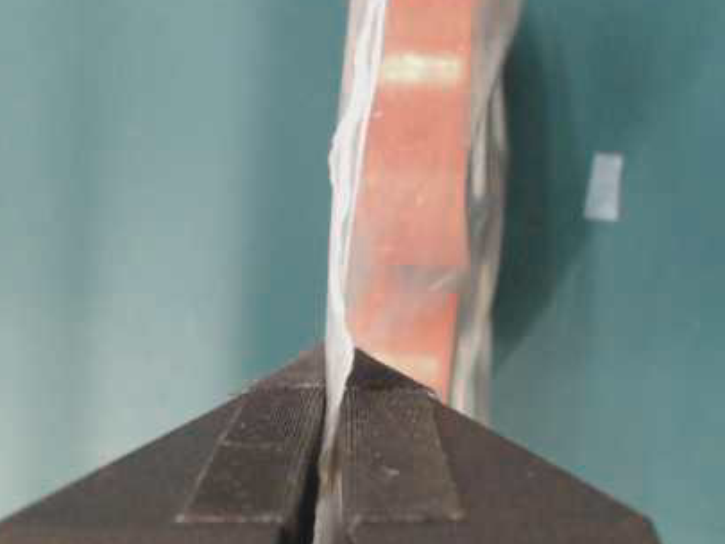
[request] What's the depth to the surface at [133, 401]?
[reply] approx. 35.2 centimetres
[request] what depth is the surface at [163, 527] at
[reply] approx. 8.9 centimetres
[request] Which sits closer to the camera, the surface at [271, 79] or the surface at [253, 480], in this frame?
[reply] the surface at [253, 480]
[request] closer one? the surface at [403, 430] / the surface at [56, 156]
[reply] the surface at [403, 430]
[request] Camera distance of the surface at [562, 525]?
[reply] approx. 8.8 centimetres
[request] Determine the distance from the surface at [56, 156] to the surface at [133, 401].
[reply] approx. 7.7 centimetres
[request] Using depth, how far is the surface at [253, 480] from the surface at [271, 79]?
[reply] approx. 24.0 centimetres
